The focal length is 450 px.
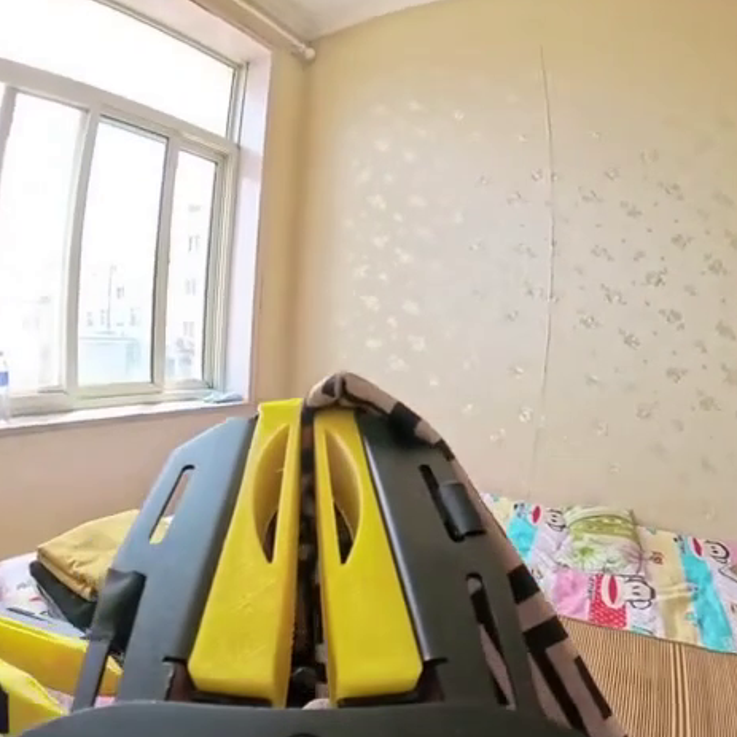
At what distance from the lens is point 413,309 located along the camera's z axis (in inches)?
81.61

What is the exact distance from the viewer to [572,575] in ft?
3.99

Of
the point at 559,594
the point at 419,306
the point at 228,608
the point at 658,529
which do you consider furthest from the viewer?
the point at 419,306

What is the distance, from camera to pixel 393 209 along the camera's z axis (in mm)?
2105

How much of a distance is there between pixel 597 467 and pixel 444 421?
2.248 feet

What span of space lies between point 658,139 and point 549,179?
49.8 centimetres

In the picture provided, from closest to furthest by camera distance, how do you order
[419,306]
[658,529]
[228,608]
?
[228,608]
[658,529]
[419,306]

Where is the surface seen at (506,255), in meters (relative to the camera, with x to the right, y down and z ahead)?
(0.591, -0.478, 1.844)

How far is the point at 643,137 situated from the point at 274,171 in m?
1.76

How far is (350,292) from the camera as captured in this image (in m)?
2.24

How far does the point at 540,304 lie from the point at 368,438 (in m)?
1.85

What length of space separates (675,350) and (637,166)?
2.402 feet

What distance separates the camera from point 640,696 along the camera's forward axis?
0.67 metres

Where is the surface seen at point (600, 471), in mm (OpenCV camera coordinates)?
(939, 390, 1648)

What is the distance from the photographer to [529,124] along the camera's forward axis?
1.76 m

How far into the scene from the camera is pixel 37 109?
132.3 centimetres

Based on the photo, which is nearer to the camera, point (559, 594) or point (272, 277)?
point (559, 594)

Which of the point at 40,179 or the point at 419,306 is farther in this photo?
the point at 419,306

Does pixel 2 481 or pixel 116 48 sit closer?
pixel 2 481

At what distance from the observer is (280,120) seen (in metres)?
2.22

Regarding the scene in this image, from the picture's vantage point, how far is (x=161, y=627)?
57 mm

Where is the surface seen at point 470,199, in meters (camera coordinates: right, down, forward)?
(0.464, -0.747, 1.917)

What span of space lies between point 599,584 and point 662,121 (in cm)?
173.1
